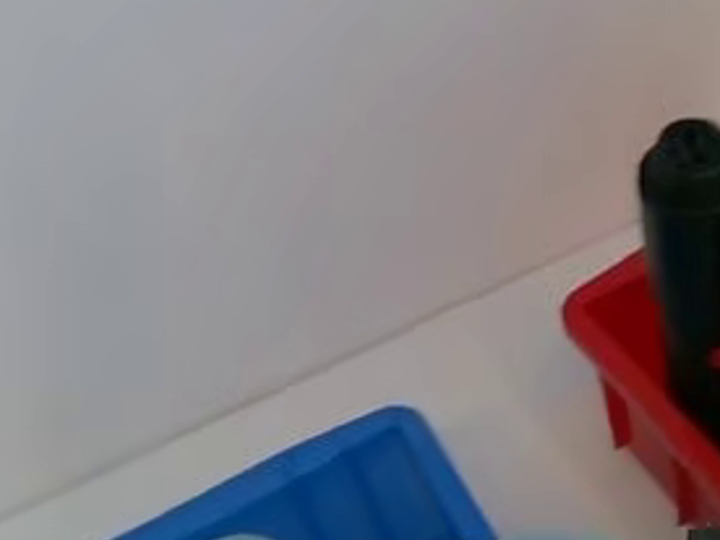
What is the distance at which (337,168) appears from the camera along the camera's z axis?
0.45 metres

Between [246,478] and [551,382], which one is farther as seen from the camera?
[551,382]

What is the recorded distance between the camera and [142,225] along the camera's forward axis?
434 millimetres

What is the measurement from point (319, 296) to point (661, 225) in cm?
21.7

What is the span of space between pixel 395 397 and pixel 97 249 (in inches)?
5.86

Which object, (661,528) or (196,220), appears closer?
(661,528)

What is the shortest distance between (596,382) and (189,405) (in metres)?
0.19

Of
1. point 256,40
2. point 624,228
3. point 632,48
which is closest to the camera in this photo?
point 256,40

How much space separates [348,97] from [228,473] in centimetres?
18.0

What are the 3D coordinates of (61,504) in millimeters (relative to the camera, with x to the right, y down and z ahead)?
(-134, 107, 493)

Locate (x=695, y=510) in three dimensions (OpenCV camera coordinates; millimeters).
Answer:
(125, 90, 373)

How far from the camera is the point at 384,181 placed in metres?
0.46

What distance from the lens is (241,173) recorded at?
0.44 metres

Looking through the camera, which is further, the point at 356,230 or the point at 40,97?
the point at 356,230

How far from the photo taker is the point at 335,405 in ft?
1.62

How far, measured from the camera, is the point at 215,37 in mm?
399

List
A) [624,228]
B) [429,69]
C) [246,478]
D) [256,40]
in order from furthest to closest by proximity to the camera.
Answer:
1. [624,228]
2. [429,69]
3. [256,40]
4. [246,478]

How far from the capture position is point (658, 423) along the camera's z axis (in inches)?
13.50

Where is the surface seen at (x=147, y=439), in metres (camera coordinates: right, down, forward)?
(-0.097, 0.078, 0.498)

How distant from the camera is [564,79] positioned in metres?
0.46

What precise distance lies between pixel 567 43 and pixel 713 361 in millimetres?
183

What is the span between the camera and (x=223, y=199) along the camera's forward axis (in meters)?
0.44

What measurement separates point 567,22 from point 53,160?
0.22 m
